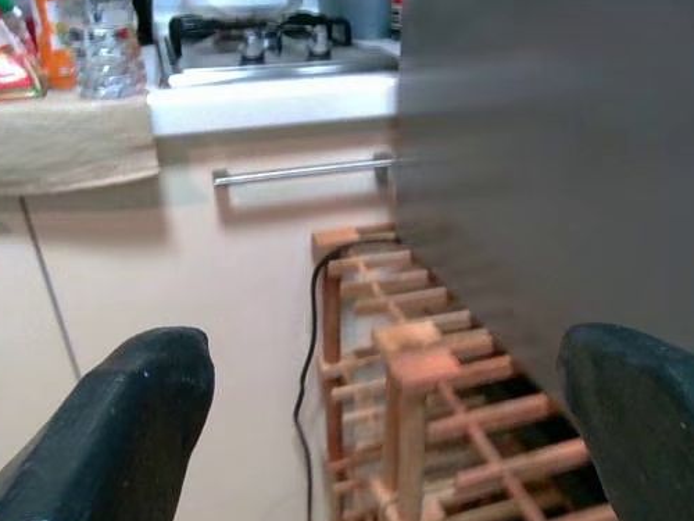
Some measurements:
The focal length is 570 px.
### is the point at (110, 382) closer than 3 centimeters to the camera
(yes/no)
No

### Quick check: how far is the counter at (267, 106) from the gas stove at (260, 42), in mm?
That's roughly 135 millimeters.

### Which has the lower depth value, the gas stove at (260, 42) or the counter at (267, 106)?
The counter is nearer the lens.

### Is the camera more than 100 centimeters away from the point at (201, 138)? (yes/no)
No

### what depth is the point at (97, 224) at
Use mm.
Maybe 588 millimeters.

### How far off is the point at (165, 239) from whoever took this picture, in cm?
The camera is 61.5 centimeters from the point at (165, 239).

